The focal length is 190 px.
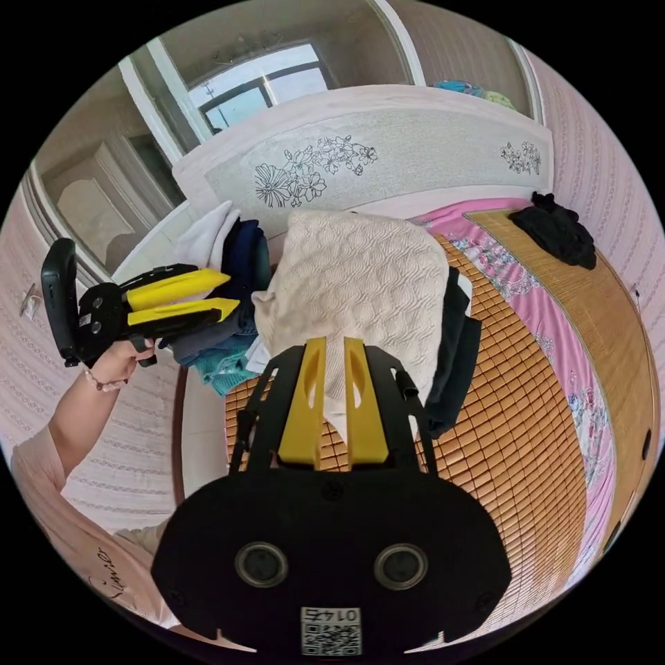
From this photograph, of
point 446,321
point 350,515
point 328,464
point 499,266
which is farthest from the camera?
point 499,266

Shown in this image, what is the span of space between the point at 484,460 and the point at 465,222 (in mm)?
855

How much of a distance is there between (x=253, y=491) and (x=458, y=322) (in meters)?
0.34

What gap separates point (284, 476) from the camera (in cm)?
4.7

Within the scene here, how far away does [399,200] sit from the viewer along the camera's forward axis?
1.922 ft

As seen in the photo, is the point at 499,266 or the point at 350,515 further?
the point at 499,266

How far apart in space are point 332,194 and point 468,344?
598 mm

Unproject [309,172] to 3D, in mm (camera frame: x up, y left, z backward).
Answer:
(519, 73, -469)

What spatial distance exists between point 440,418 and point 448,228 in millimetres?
742

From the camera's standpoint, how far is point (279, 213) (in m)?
0.56

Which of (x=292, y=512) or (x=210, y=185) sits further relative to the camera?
(x=210, y=185)

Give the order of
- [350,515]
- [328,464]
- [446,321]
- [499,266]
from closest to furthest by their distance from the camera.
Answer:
[350,515]
[446,321]
[328,464]
[499,266]

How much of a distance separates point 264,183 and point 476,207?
0.88 m

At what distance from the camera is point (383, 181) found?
0.53m

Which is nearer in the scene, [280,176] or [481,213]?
[280,176]

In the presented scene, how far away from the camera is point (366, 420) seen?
0.233ft

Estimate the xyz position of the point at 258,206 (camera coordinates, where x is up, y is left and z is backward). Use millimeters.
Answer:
(431, 243, -519)

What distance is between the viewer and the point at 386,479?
4.6cm

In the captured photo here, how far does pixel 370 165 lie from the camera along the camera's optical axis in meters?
0.48

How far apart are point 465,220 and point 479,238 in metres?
0.13

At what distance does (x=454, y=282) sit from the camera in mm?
291

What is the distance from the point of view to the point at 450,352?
0.27 m

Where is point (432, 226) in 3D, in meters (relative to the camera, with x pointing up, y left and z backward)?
(0.465, -0.406, -0.658)
